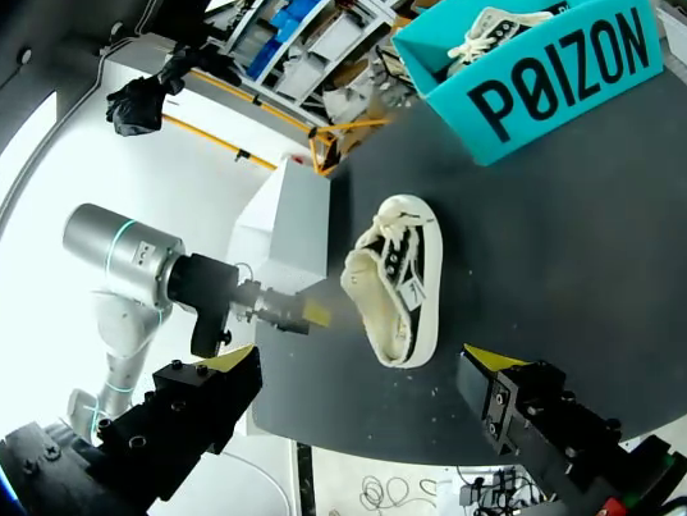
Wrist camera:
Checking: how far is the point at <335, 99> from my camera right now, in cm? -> 226.6 cm.
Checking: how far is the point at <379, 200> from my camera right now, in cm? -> 52.8 cm.
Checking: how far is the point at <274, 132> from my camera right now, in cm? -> 212.9 cm.
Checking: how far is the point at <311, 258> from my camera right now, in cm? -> 58.2 cm.
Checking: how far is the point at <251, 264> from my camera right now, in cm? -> 89.2 cm.
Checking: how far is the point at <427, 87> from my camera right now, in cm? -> 32.1 cm.
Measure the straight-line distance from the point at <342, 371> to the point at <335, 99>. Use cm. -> 249.4 cm.
